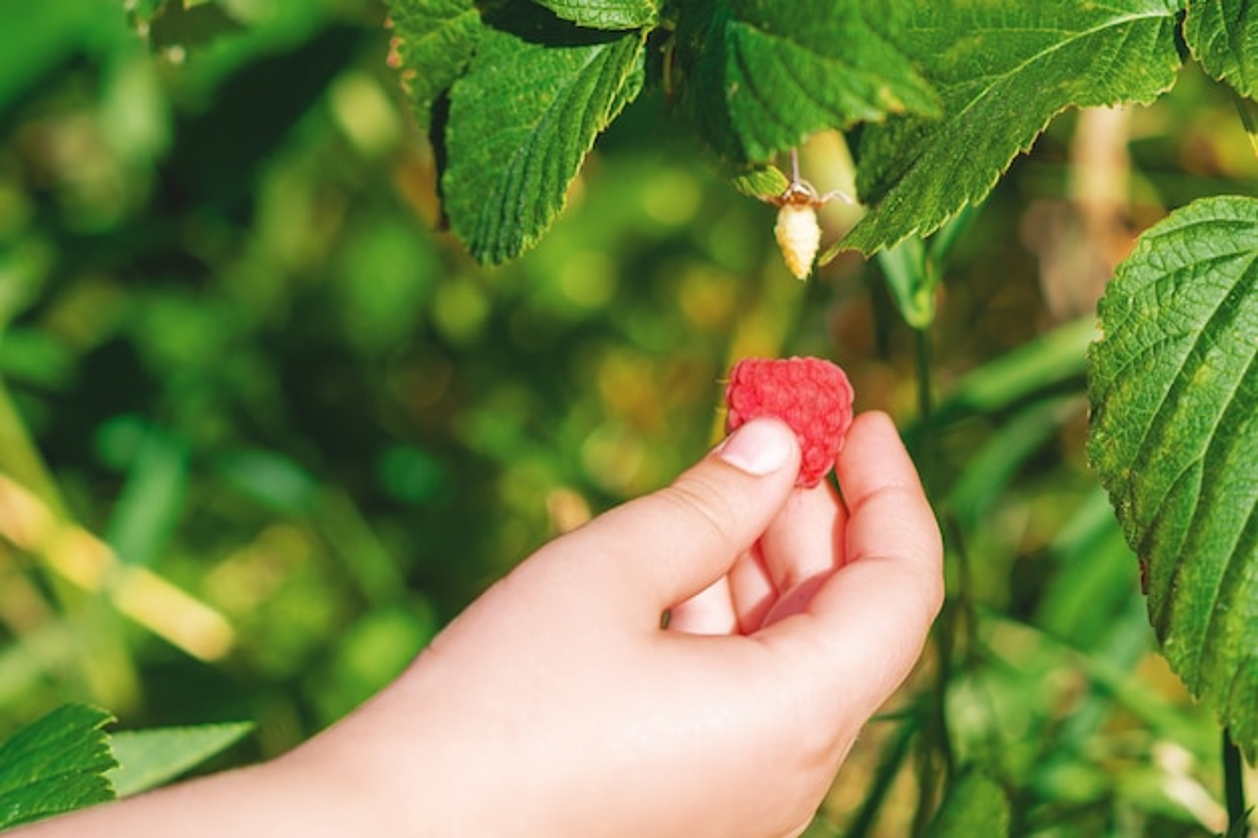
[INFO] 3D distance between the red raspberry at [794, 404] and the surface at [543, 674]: 5.5 cm
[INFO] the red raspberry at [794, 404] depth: 30.5 cm
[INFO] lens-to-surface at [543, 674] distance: 27.7 cm
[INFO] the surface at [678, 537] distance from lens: 29.1 cm
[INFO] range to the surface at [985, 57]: 28.2 cm
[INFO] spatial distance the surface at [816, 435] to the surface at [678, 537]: 2.9 cm
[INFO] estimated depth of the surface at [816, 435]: 30.8 cm
